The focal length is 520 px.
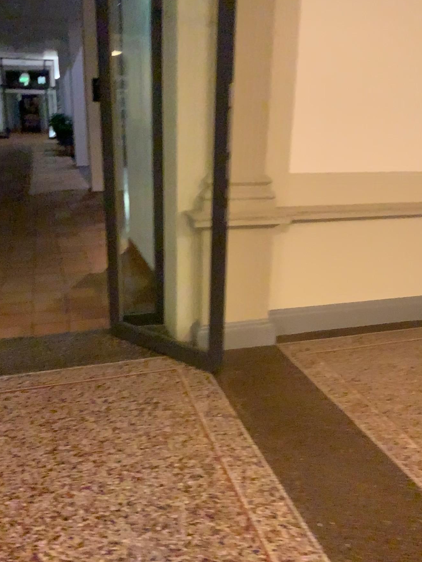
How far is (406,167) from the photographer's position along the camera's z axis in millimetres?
3556

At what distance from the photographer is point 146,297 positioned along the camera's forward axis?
4152 millimetres

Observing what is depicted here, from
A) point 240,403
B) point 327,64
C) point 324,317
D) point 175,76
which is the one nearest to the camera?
point 240,403

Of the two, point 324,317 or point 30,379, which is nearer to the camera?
point 30,379

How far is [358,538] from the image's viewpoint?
6.02ft

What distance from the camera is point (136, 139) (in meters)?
4.82

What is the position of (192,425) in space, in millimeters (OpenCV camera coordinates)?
(-91, 698, 2487)

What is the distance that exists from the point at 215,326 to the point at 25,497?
1.32 m

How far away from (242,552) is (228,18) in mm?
2593

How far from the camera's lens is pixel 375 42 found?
3.22 meters

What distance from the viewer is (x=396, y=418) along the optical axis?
260 centimetres

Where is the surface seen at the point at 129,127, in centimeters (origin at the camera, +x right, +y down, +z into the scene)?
(-77, -145, 487)

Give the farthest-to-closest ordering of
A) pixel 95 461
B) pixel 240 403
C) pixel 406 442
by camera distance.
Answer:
1. pixel 240 403
2. pixel 406 442
3. pixel 95 461

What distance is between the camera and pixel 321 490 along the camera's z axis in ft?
6.80

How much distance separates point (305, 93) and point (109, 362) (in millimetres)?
2028

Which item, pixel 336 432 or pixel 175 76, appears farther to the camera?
pixel 175 76

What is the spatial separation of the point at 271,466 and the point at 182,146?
1.83m

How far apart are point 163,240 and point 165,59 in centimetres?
106

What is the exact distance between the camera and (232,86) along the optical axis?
115 inches

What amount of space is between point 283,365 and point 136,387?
91 cm

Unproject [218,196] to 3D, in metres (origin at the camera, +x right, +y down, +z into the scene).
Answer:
(0.04, -0.44, 2.71)

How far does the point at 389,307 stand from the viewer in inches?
151
